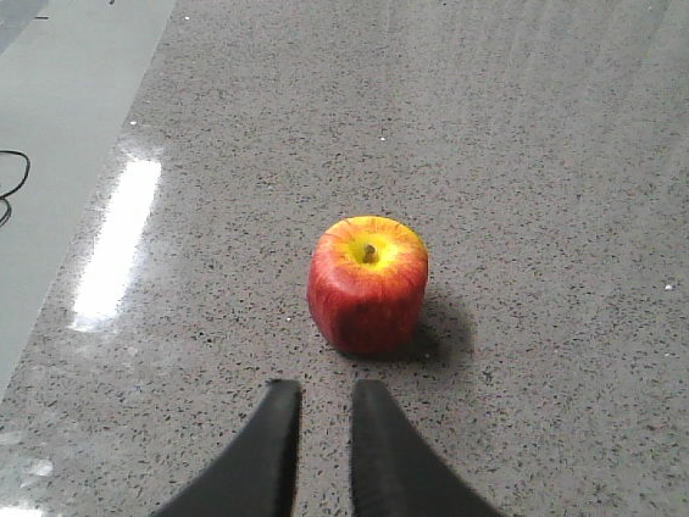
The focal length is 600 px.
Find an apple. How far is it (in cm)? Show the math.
Location: (371, 261)
Edge pixels: (355, 352), (378, 216)
Size in the image = √((378 − 355)² + (352 − 216)²) = 138 px
True size ≈ 7.4 cm
Depth = focal length × true size / size in the image = 600 × 7.4 / 138 = 32.2 cm
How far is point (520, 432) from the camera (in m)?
0.312
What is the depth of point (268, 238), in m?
0.409
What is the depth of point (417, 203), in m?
0.439
